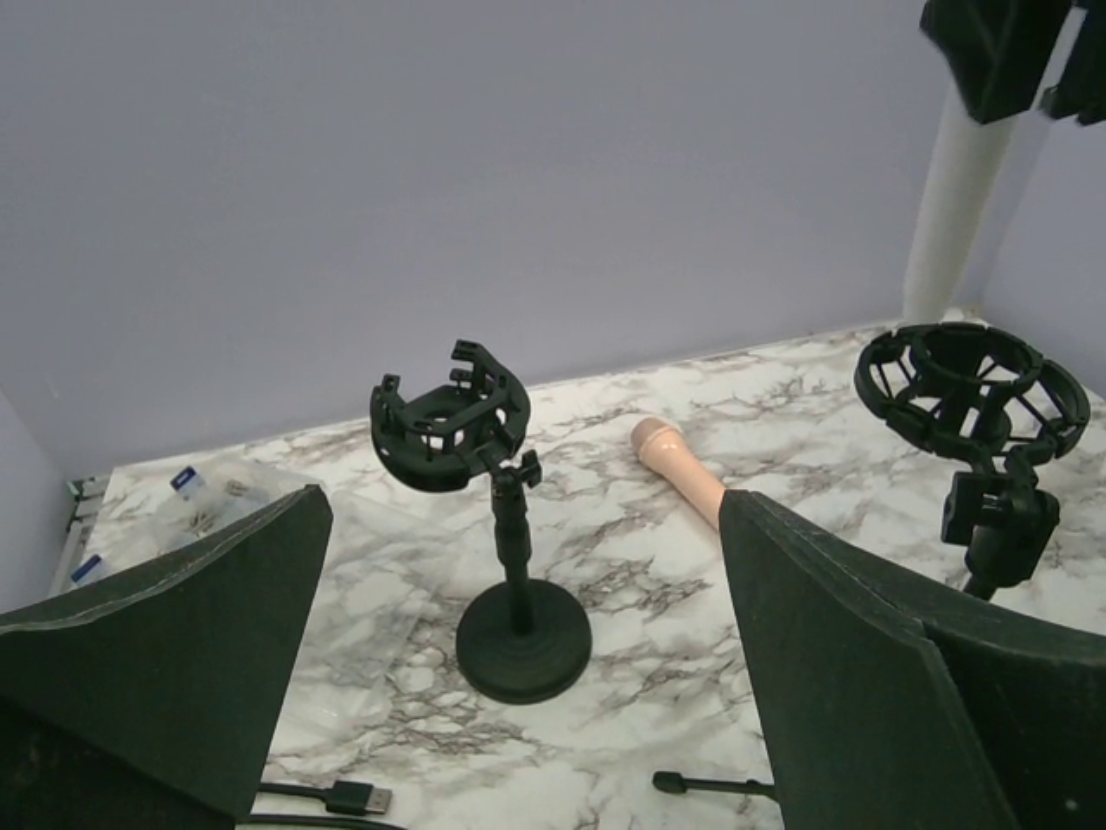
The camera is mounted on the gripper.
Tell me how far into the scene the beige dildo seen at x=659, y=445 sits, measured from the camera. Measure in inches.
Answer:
26.5 in
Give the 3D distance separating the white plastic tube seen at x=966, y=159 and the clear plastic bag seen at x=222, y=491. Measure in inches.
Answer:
26.1 in
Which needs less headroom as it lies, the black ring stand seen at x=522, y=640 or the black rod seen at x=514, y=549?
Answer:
the black rod
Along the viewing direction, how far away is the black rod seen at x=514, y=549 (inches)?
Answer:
18.3 in
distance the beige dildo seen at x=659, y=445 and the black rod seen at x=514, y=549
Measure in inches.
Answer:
10.0 in
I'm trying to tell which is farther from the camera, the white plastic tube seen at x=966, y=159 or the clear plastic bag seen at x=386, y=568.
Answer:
the clear plastic bag
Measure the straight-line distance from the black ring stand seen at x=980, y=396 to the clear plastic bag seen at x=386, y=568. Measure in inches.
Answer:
19.3 in
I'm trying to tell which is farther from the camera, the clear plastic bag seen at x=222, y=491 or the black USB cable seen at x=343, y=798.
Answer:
the clear plastic bag
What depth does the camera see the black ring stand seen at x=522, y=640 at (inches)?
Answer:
20.9 in
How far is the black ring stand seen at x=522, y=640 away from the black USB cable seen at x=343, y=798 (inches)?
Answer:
6.4 in
